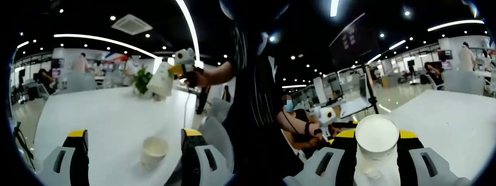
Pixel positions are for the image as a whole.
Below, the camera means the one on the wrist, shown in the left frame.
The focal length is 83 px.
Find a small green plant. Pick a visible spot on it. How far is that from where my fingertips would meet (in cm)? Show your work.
Where the fingertips would meet: at (131, 127), depth ≈ 12.4 cm
Small green plant: at (141, 80), depth ≈ 86.9 cm
Ahead = object depth - fingertip depth = 86.9 - 12.4 = 74.5 cm
Right of the fingertips ≈ 10.0 cm
Down from the fingertips ≈ -21.4 cm
Straight-line distance = sqrt(ahead^2 + right^2 + down^2) = sqrt(74.5^2 + 10.0^2 + (-21.4)^2) = 78.2 cm
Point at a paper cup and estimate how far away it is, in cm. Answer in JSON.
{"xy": [154, 152], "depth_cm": 16.1}
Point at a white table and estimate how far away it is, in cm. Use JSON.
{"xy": [104, 116], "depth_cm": 48.5}
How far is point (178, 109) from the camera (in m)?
0.70
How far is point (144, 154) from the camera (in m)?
0.17
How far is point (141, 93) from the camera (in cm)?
92.6
